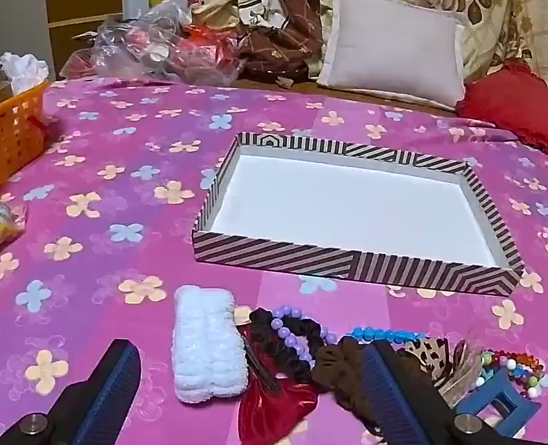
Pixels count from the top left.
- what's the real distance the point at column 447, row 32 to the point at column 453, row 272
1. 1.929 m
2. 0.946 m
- 2
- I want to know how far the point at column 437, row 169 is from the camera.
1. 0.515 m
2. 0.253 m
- 1
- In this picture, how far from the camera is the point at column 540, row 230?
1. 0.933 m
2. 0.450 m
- 2
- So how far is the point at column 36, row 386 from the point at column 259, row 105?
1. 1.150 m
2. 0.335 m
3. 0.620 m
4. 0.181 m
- 3
